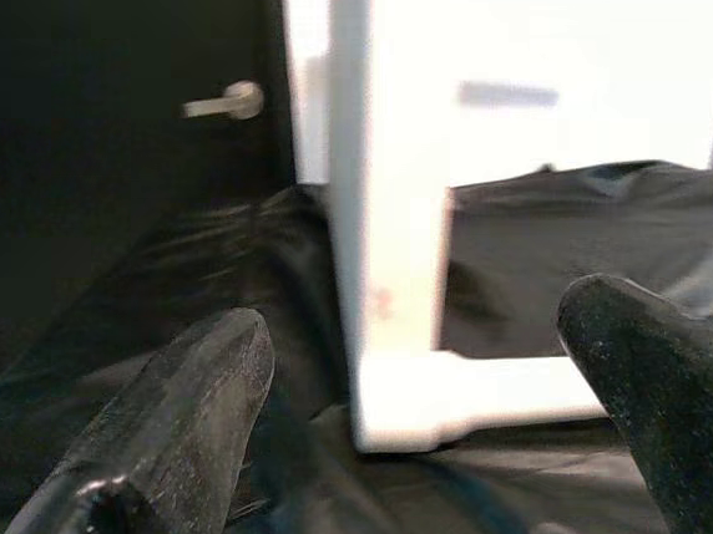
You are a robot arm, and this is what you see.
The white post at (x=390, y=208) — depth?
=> 23.1cm.
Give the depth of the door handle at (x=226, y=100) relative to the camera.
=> 89.3cm.
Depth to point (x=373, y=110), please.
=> 21.1cm.
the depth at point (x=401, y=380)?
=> 25.7cm.
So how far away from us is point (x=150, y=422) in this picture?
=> 6.4cm.
